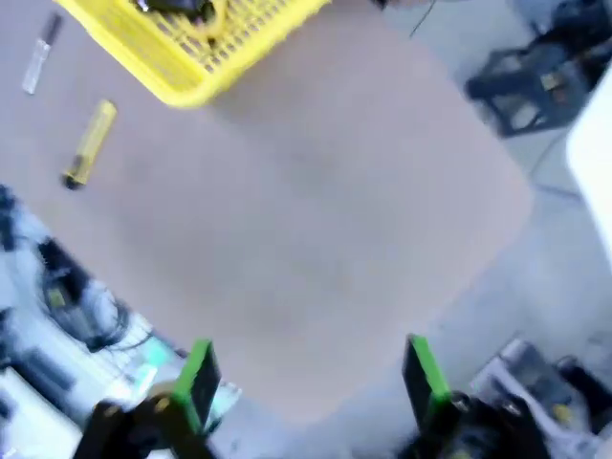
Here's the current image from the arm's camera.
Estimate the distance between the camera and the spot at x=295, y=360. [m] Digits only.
0.548
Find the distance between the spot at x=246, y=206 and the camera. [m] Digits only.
0.478
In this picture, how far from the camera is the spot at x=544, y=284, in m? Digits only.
1.663
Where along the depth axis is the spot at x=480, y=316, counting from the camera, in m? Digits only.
1.670
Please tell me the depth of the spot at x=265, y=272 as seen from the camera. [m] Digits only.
0.505
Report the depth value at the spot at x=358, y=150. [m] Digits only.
0.470
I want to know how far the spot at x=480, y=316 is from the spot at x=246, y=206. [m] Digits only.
1.629
